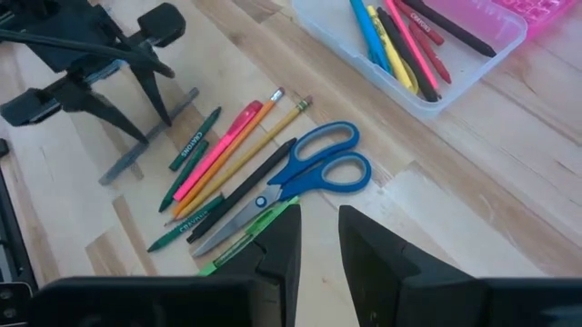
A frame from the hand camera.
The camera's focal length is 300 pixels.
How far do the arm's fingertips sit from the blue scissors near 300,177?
~6.8 inches
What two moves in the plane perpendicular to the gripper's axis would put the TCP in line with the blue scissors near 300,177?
0.1 inches to the left; 2.1 inches down
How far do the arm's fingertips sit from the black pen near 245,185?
~7.4 inches
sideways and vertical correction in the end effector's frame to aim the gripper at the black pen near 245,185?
2.2 inches to the left; 2.6 inches down
